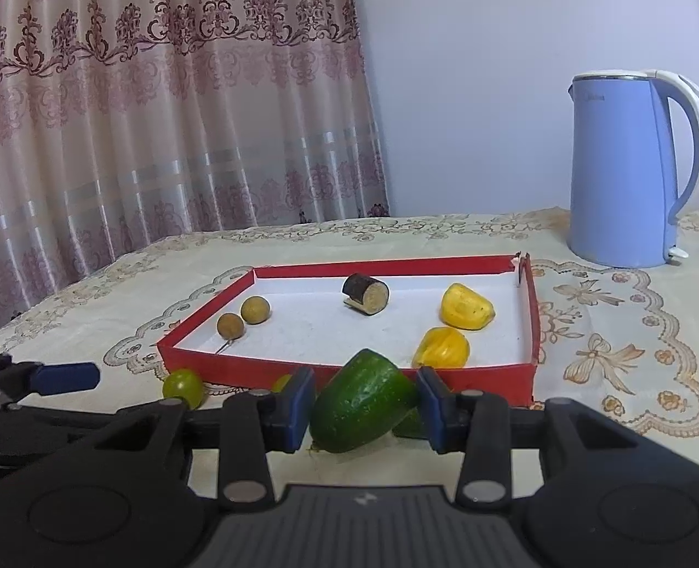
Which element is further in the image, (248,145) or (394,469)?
(248,145)

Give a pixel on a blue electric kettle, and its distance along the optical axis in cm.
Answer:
(628,168), 36.9 cm

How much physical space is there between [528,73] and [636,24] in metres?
0.382

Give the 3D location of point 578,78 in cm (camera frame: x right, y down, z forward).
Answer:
(27.2, -24.5, 38.7)

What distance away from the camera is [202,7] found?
95.7 centimetres

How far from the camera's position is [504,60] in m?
1.040

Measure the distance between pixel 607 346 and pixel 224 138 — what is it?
1.124 metres

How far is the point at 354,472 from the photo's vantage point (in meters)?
0.225

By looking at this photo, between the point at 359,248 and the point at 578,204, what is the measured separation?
12.57 inches

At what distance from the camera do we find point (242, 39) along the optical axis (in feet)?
3.411

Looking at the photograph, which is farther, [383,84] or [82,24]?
[383,84]

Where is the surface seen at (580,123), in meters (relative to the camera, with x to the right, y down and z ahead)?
(0.279, -0.194, 0.410)

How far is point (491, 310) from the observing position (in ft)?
1.100

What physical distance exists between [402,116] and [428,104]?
116mm

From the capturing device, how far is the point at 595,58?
2.828 ft

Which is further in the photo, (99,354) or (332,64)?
(332,64)

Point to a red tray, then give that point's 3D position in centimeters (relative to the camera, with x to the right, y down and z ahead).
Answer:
(533, 311), at (14.5, 2.2, 30.1)

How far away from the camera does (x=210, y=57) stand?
40.03 inches

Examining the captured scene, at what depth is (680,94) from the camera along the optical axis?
29.0 cm
